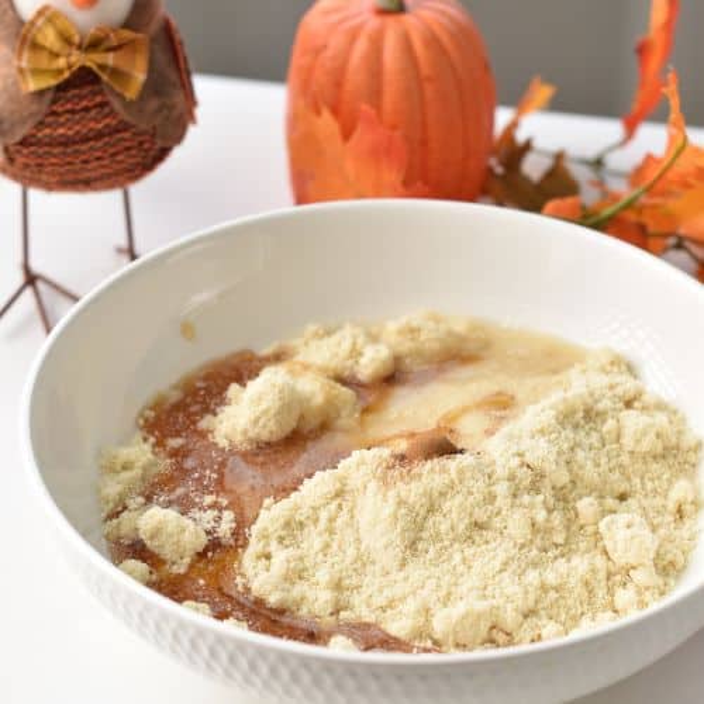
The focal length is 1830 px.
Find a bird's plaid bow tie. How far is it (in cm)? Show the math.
Position in the image: (75, 52)
Edges: (17, 47), (148, 64)
Size in pixels = sqrt((148 - 17)^2 + (64 - 47)^2) = 132 px
Actual size: about 6.0 cm
Distance from the camera = focal length * actual size / size in pixels = 1830 * 6.0 / 132 = 83.2 cm
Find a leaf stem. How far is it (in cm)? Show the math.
Position in the image: (634, 193)
Edges: (592, 227), (687, 142)
Size in pixels = sqrt((687 - 592)^2 + (227 - 142)^2) = 127 px
Actual size: about 6.2 cm
Distance from the camera = focal length * actual size / size in pixels = 1830 * 6.2 / 127 = 89.3 cm
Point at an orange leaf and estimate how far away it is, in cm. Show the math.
Position in the image: (347, 158)
Edges: (289, 142), (427, 189)
Size in pixels = sqrt((427 - 289)^2 + (189 - 142)^2) = 146 px
Actual size: about 7.3 cm
Distance from the camera = focal length * actual size / size in pixels = 1830 * 7.3 / 146 = 91.5 cm
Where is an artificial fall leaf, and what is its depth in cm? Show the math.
Position in the image: (651, 193)
Edges: (607, 233), (699, 148)
Size in pixels = sqrt((699 - 607)^2 + (233 - 148)^2) = 125 px
Actual size: about 6.1 cm
Distance from the camera = focal length * actual size / size in pixels = 1830 * 6.1 / 125 = 89.3 cm
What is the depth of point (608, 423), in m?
0.764
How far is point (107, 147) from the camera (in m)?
0.856
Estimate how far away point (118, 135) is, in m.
0.856
